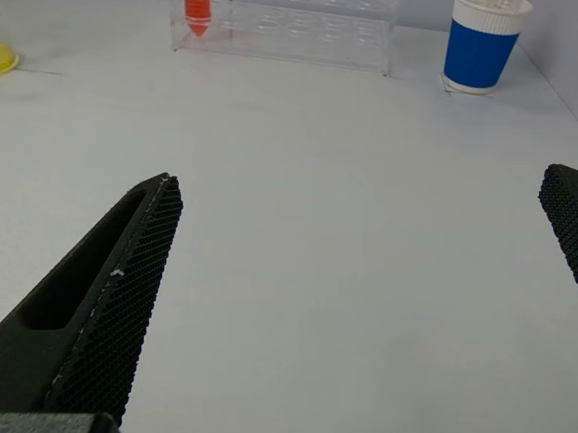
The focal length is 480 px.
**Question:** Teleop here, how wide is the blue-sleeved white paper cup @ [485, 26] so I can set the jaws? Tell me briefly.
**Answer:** Approximately 6.2 cm.

